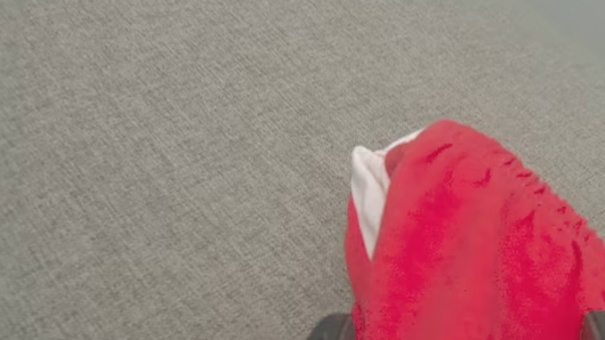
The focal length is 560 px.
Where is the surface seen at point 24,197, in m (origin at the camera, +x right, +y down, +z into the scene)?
(-0.078, 0.009, 0.187)

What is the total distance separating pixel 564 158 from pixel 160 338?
0.515 ft

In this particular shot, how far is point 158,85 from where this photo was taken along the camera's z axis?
0.722ft

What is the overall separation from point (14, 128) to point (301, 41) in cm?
10.4

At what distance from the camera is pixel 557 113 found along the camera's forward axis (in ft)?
0.76

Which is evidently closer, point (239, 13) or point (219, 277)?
point (219, 277)

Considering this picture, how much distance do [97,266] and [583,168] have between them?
17.1 centimetres

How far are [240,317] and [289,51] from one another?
4.67 inches

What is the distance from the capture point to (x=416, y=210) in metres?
0.14

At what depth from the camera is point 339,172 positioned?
0.20m

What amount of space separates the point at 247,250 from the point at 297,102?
0.220 feet

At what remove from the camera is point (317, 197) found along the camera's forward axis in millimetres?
188

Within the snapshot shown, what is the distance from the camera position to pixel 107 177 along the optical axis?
192 millimetres

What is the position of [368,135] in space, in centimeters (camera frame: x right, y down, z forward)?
(2.4, -1.3, 20.9)

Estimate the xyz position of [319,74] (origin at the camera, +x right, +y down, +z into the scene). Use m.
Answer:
(0.007, -0.037, 0.230)

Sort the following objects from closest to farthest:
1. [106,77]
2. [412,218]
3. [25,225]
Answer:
[412,218], [25,225], [106,77]

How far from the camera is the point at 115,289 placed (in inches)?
6.54

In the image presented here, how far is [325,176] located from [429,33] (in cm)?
10.5

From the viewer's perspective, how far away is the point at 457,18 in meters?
0.27

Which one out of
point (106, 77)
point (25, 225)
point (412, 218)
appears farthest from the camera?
point (106, 77)

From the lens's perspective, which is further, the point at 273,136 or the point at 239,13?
the point at 239,13

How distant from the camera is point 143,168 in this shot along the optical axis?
0.19 meters

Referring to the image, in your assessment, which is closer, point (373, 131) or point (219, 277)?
point (219, 277)
